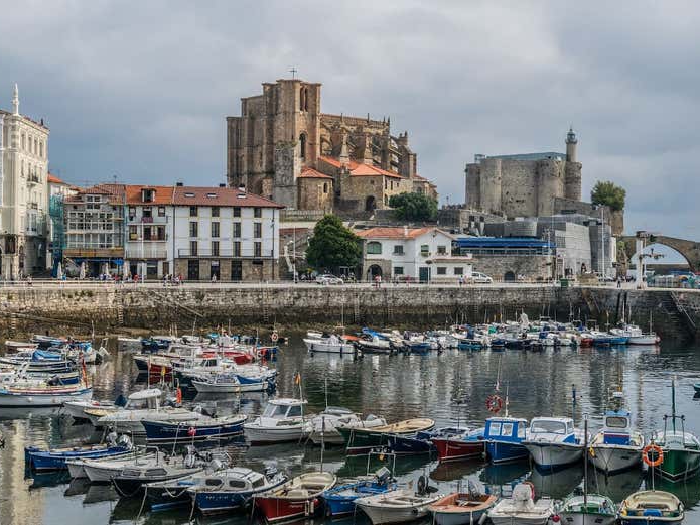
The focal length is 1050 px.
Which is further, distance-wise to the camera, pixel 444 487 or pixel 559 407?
pixel 559 407

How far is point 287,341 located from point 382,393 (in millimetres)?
22578

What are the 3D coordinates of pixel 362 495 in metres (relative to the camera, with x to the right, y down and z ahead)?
(0.34, 6.60, 29.94)

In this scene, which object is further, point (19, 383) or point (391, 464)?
point (19, 383)

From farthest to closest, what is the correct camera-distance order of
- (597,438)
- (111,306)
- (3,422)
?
(111,306) > (3,422) > (597,438)

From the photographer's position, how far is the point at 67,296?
71921mm

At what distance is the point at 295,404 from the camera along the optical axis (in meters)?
39.8

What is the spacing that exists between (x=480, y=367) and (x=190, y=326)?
926 inches

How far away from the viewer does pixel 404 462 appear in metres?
36.4

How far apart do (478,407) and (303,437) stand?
10236mm

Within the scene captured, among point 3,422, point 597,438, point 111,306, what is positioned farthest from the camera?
point 111,306

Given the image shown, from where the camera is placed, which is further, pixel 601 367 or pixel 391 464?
pixel 601 367

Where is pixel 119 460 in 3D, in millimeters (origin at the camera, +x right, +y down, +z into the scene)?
(-7345, 6287, 33684)

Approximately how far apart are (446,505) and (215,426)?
42.0ft

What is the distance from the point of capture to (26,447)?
35946 millimetres

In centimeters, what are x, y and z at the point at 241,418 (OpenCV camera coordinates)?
(-415, 595, 4027)

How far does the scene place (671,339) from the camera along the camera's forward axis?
254 feet

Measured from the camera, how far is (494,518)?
91.9 feet

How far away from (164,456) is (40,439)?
332 inches

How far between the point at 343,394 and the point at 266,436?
12.0 meters

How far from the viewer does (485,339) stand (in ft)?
234

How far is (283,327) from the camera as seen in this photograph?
78439 mm

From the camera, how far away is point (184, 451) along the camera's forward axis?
3494 centimetres
